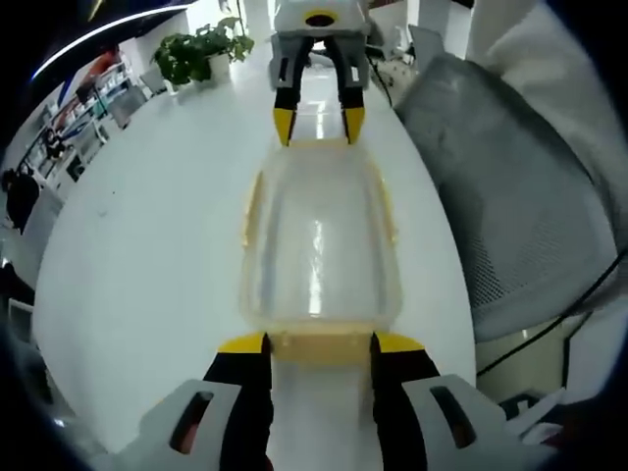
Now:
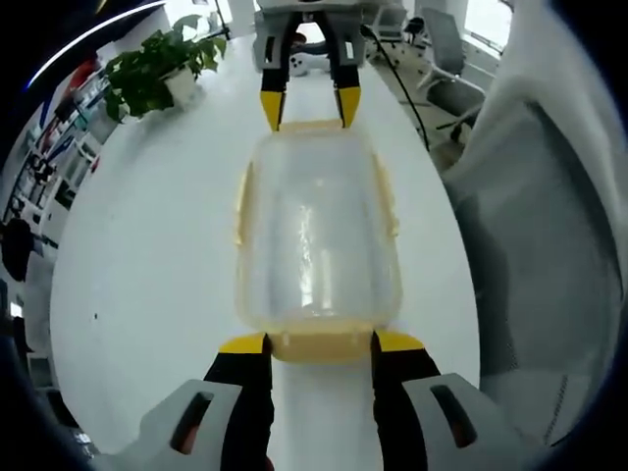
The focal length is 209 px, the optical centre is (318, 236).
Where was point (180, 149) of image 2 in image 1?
[218, 99]
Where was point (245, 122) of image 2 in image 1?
[267, 86]
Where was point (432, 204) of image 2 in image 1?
[383, 115]
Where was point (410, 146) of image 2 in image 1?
[373, 96]
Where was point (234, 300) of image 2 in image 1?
[250, 143]
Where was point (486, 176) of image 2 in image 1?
[417, 96]
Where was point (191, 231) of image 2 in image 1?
[226, 124]
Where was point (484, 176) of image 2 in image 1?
[416, 97]
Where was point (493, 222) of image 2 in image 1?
[425, 118]
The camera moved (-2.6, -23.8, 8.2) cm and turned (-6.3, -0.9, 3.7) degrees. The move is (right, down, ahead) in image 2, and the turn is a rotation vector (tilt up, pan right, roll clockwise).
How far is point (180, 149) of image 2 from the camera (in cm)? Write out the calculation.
Match in image 1: (218, 99)
Lens distortion: too large to triangulate
Depth ≈ 31.6 cm
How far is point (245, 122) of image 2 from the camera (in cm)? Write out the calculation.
Match in image 1: (267, 86)
Lens distortion: too large to triangulate
Depth ≈ 32.2 cm
